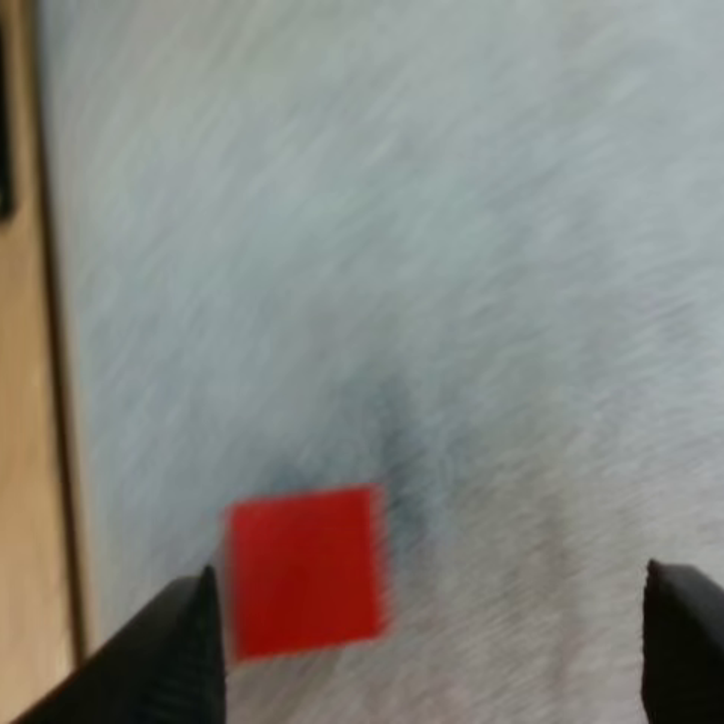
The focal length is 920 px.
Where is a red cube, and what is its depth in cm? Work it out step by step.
Location: (306, 551)
Edge pixels: (303, 493), (314, 648)
Size in the image = √((314 - 303)² + (648 - 493)²) = 155 px
Actual size ≈ 4.5 cm
Depth = focal length · actual size / size in the image = 920 · 4.5 / 155 = 26.7 cm
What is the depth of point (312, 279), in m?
0.332
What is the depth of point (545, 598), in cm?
32.3
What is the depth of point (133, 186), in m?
0.330
